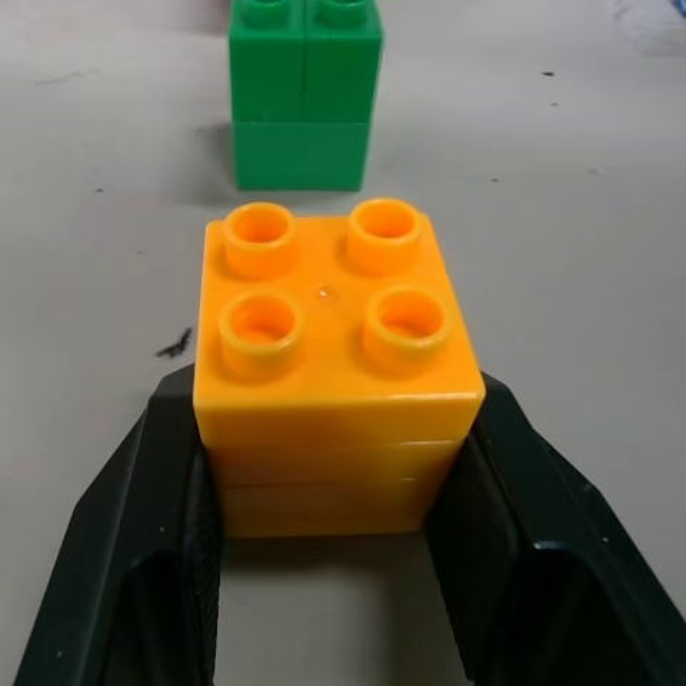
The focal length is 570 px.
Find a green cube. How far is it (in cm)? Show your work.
Pixel: (299, 156)
Opposite edges: (233, 155), (365, 155)
Apparent size = 365 - 233 = 132 px
Actual size ≈ 3.0 cm
Distance = focal length × actual size / apparent size = 570 × 3.0 / 132 = 13.0 cm
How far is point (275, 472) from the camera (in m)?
0.07
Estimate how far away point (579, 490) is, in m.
0.06
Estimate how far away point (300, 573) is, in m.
0.07
